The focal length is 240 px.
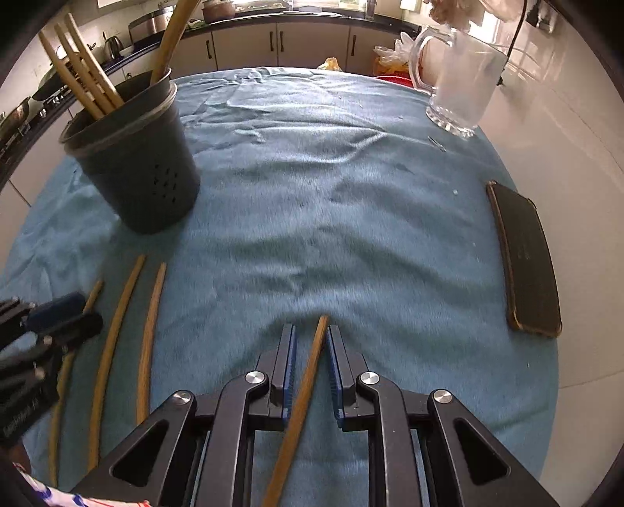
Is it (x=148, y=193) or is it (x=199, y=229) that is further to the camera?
(x=199, y=229)

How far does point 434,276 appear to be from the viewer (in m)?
0.15

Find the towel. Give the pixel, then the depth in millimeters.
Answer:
(312, 194), 172 millimeters

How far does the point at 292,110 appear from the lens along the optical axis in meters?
0.23

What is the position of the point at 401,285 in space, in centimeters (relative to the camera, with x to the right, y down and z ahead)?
(5.9, 1.0, 14.3)

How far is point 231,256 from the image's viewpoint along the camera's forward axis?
14.8 centimetres

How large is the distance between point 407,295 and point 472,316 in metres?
0.06

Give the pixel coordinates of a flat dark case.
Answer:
(526, 265)

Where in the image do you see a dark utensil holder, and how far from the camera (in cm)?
[140, 171], 10.8 cm

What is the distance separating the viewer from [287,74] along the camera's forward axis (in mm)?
292

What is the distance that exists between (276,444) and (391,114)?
343mm

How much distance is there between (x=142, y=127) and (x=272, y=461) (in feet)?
0.62

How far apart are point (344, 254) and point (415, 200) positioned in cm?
8.4

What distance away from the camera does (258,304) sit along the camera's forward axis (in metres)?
0.14

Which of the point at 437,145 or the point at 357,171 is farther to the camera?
the point at 437,145

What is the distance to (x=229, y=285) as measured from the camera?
14.0 centimetres

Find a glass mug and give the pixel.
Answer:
(460, 85)

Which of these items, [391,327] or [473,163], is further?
[473,163]

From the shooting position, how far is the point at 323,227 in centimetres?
15.9

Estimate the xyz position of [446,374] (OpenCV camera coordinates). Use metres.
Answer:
(0.085, 0.064, 0.119)

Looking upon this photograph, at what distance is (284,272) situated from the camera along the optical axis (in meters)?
0.14
